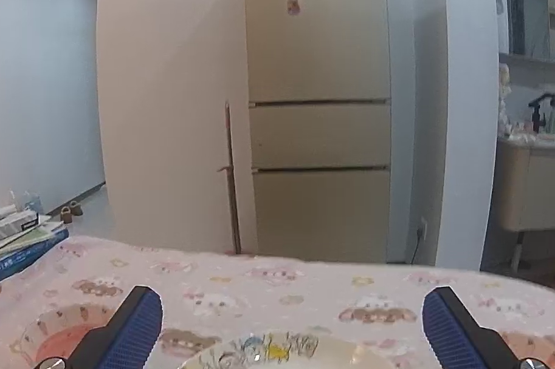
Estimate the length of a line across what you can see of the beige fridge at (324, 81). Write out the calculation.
Actual size ≈ 49.9 cm
Endpoints: (249, 84), (389, 79)
Size in pixels = sqrt((389 - 249)^2 + (84 - 79)^2) = 140 px
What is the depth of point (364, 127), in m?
1.306
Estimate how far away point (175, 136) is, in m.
1.814
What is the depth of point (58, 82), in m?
2.884
